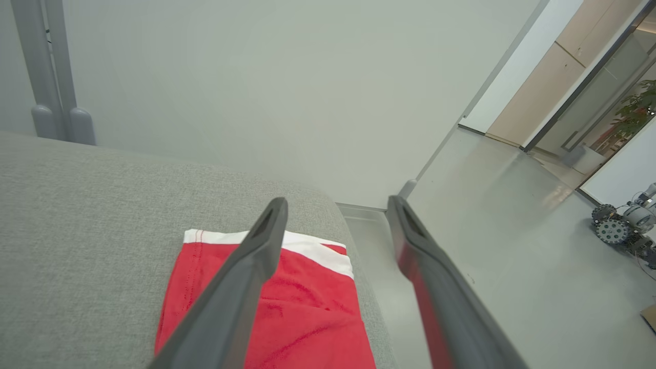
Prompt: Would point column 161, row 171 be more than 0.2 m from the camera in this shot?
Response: Yes.

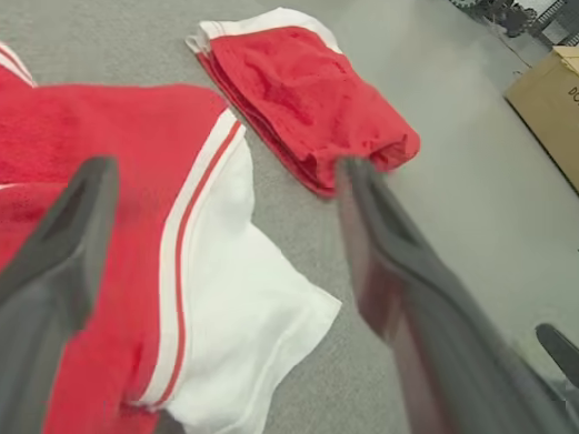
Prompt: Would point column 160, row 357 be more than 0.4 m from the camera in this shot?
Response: No.

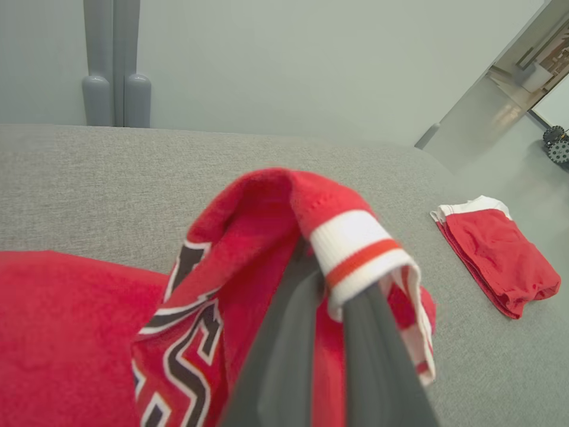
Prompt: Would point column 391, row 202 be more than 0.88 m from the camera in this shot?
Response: No.

